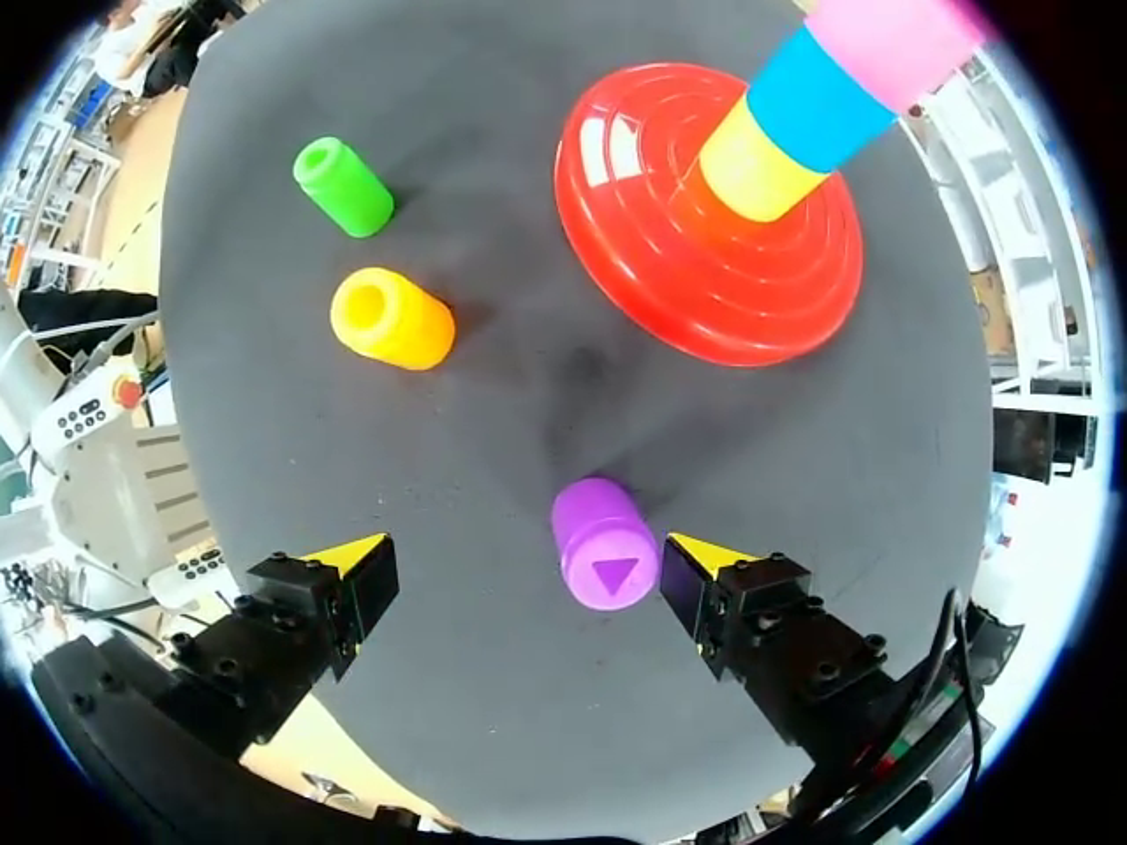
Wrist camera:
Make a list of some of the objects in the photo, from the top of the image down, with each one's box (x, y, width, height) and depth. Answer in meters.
- red round plate: [555, 63, 308, 303]; 0.127 m
- yellow cup: [699, 97, 130, 125]; 0.102 m
- green cylinder: [292, 137, 102, 101]; 0.099 m
- yellow cup: [329, 268, 127, 103]; 0.103 m
- purple cylinder: [551, 477, 109, 134]; 0.100 m

